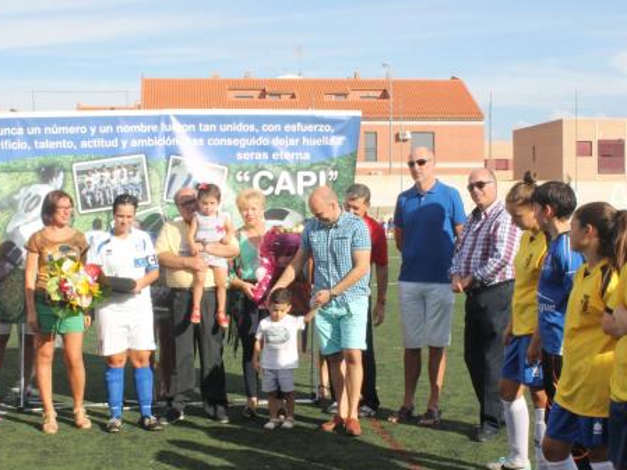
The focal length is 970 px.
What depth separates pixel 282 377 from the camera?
7692mm

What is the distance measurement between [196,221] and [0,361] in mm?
2486

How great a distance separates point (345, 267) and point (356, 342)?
59cm

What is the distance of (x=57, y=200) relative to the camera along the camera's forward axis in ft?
25.1

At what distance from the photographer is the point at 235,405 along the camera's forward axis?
28.8ft

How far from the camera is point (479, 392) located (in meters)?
7.47

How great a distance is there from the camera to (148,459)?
679cm

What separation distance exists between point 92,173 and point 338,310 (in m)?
2.74

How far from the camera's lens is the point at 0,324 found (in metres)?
8.69

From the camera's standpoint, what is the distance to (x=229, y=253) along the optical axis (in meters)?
8.00

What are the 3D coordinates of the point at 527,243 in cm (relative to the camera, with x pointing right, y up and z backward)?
(130, -5, -594)

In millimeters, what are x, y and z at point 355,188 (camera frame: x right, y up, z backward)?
(359, 396, -8377)

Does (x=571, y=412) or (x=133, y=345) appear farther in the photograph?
(x=133, y=345)

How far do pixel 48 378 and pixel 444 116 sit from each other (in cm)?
5673

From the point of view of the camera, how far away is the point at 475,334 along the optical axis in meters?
7.45

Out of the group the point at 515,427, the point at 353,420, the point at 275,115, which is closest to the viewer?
the point at 515,427

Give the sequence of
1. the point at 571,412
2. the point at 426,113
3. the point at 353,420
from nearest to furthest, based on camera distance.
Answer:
the point at 571,412
the point at 353,420
the point at 426,113

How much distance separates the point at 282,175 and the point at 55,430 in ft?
9.96

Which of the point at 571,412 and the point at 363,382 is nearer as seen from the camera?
the point at 571,412

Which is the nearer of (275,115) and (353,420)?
(353,420)

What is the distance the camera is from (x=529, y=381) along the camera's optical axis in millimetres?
5706

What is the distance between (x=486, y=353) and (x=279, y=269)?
74.7 inches

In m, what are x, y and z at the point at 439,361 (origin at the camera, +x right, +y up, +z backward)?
(1.03, -1.04, -7.97)
